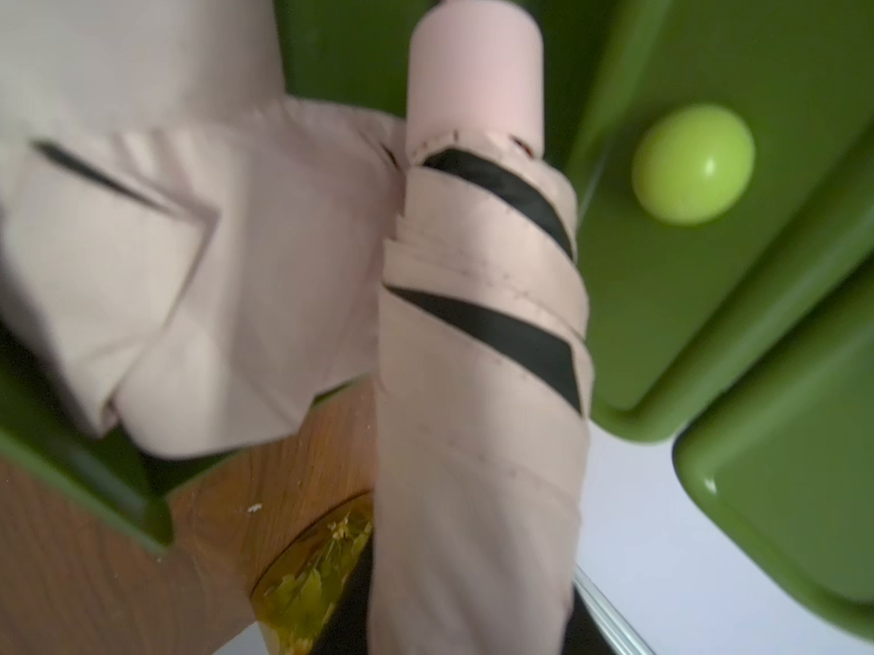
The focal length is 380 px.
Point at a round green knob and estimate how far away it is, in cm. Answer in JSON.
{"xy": [695, 152], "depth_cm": 7.9}
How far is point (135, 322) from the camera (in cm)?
6.5
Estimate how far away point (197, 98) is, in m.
0.07
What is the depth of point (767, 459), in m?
0.11
